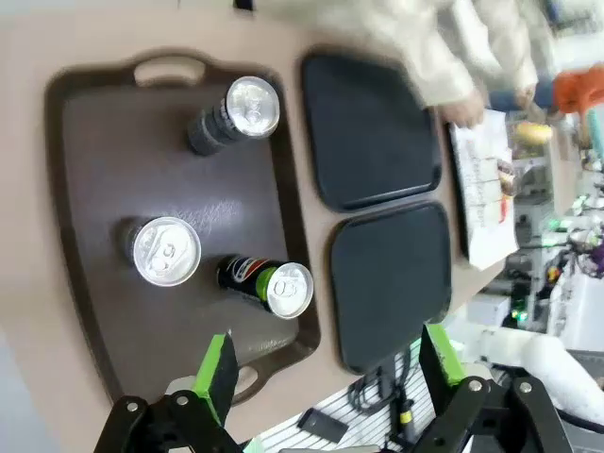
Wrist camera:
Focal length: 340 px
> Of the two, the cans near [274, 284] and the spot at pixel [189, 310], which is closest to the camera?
cans near [274, 284]
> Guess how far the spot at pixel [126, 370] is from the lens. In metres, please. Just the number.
0.322
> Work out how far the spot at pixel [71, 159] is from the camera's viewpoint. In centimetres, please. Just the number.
28.4
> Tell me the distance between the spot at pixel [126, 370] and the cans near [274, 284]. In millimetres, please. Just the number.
202
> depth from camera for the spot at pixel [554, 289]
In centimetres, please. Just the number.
216.6
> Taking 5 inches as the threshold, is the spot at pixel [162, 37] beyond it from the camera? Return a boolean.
True
